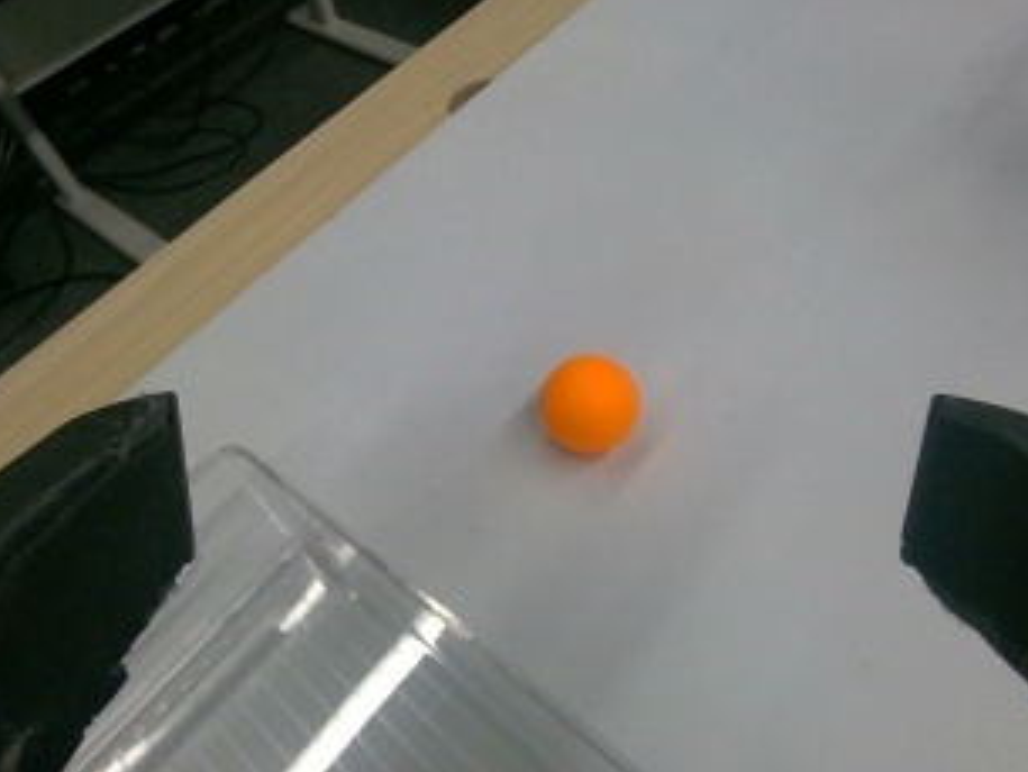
Prompt: Is the breadth of the ball at pixel x=591, y=406 smaller than 2 cm? Return JSON.
Response: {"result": false}

